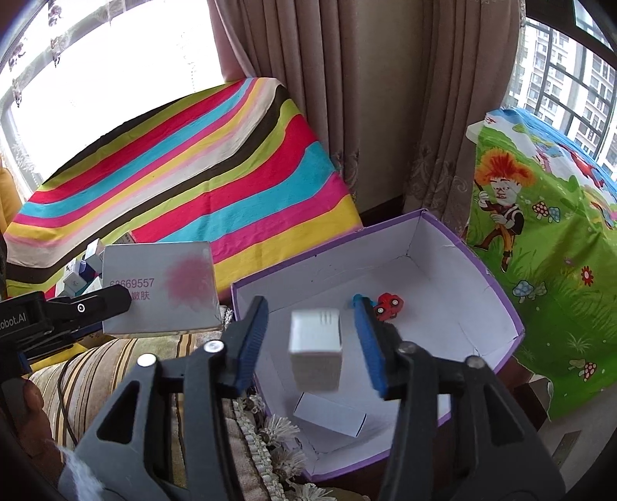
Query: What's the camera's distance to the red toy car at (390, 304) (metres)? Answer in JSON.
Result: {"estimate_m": 0.318}
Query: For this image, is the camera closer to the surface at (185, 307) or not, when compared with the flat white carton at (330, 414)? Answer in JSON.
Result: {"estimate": true}
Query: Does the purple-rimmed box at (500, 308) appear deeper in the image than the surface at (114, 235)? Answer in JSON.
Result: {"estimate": false}
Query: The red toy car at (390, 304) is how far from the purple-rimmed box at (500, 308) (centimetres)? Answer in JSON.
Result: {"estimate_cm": 16.3}
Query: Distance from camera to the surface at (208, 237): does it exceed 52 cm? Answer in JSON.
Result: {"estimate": false}
